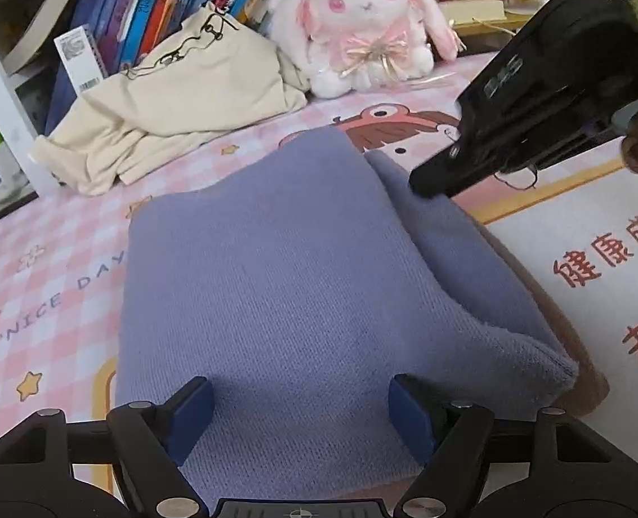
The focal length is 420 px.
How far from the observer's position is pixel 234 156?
404 mm

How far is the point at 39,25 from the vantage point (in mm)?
386

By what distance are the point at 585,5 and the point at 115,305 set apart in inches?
12.53

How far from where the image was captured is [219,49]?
461 millimetres

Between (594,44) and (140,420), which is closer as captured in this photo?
(140,420)

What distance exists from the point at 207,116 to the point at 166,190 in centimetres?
11.1

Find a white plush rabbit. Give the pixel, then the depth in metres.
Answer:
(358, 25), 0.412 metres

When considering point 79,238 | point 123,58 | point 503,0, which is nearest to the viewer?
point 79,238

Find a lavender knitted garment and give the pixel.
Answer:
[278,289]

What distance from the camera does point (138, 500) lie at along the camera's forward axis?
5.8cm

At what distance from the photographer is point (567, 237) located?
0.776ft

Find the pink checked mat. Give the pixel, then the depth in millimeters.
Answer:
(19, 300), 312 millimeters

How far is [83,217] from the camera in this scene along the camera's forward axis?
0.394 m

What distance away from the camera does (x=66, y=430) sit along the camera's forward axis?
7.6cm

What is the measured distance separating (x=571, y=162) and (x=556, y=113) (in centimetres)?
18.7

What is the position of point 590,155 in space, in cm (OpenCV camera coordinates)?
(23.1, -9.1, 29.8)

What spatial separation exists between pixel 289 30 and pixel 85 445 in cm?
46.6

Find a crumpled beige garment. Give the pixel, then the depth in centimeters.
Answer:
[183, 103], 44.4 centimeters

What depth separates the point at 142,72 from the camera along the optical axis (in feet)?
1.496

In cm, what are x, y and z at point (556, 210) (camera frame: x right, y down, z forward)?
(16.4, -3.6, 25.7)

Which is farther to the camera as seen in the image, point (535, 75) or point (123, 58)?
point (123, 58)
